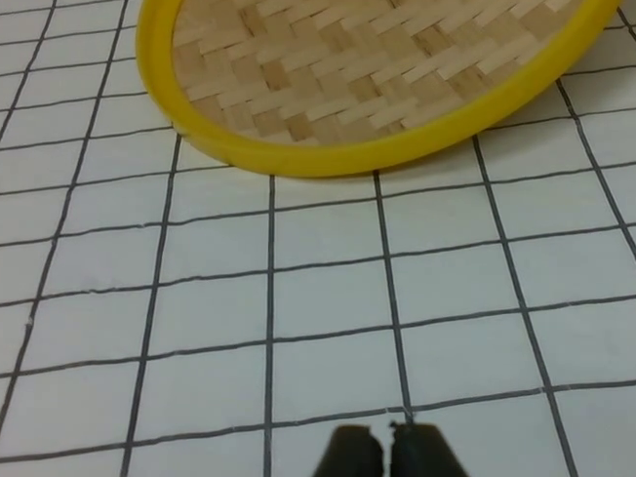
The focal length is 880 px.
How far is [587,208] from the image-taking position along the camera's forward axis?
0.352 meters

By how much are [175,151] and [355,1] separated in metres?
0.121

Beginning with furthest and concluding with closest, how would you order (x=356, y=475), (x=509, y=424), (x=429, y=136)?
(x=429, y=136)
(x=509, y=424)
(x=356, y=475)

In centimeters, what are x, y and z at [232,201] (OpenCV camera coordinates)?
(-3.7, -1.6, 38.7)

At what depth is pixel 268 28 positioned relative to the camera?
0.453 m

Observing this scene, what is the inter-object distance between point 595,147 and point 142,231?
0.653ft

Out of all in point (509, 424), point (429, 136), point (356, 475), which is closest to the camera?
point (356, 475)

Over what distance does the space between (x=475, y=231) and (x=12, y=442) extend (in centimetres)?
18.7

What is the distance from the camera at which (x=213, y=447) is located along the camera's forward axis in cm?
28.7

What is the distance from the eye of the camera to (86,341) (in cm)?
33.3

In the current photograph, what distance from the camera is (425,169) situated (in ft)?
1.270

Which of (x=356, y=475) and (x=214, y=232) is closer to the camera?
(x=356, y=475)

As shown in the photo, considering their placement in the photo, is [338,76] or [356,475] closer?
[356,475]

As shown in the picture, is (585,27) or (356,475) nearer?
(356,475)

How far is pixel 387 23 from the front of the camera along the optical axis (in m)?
0.440

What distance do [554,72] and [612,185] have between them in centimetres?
5.4

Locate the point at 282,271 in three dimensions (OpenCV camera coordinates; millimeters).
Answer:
(-14, 13, 348)

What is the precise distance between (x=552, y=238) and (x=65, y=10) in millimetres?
352

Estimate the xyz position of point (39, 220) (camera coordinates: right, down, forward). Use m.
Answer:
(-0.122, -0.007, 0.395)

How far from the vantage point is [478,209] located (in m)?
0.361

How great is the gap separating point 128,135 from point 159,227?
0.257ft

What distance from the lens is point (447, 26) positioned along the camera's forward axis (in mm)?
426

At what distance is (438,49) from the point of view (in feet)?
1.375
